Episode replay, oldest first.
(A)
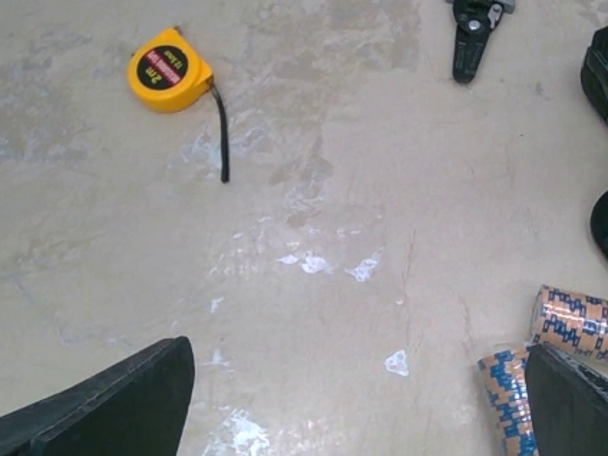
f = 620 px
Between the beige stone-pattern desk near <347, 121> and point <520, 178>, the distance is 0.138 m.
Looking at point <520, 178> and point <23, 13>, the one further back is point <23, 13>.
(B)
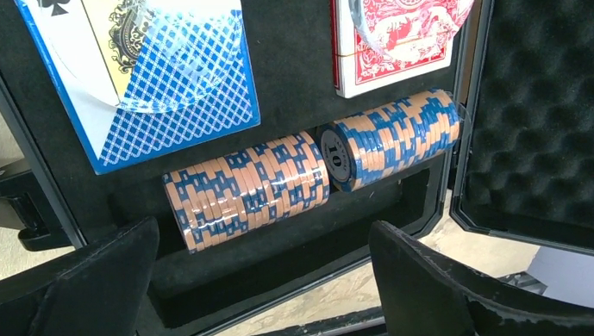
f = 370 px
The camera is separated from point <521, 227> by 0.250 m.
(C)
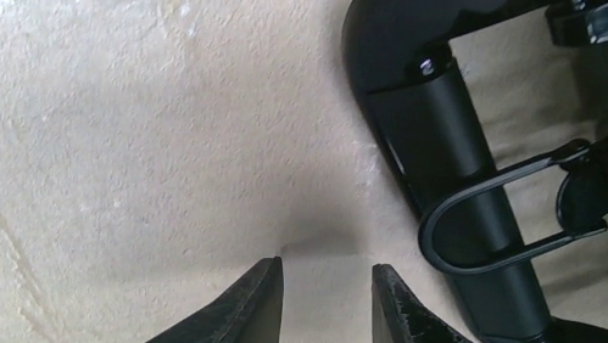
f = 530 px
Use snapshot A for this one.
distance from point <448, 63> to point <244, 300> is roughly 0.240 m
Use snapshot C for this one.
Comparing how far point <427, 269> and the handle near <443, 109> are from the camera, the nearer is the handle near <443, 109>.
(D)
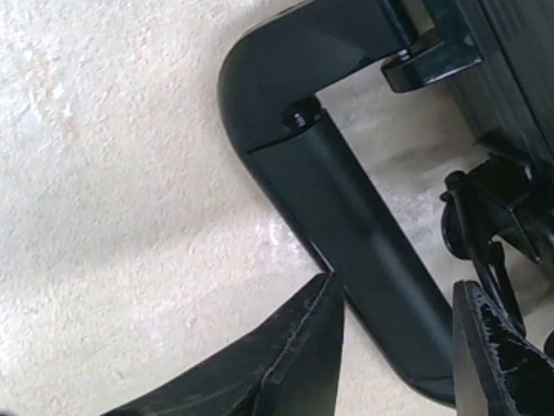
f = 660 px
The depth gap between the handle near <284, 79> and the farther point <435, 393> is 0.047 m.
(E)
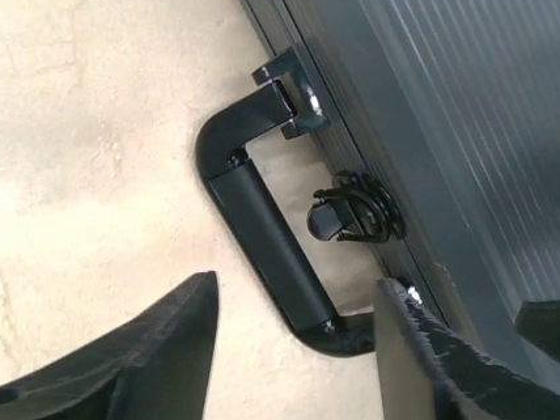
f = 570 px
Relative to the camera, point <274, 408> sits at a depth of 0.304 m.
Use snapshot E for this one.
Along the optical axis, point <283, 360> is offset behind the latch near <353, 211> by 0.053 m.
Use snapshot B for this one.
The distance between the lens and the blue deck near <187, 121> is 0.136 m.
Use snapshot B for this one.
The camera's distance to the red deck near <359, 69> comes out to 0.166 m.
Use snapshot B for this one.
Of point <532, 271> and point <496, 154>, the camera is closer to point <496, 154>.
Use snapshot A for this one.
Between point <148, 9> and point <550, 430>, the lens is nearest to point <550, 430>.
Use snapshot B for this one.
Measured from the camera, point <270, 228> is 0.220 m away.
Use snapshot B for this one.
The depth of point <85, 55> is 0.109 m.
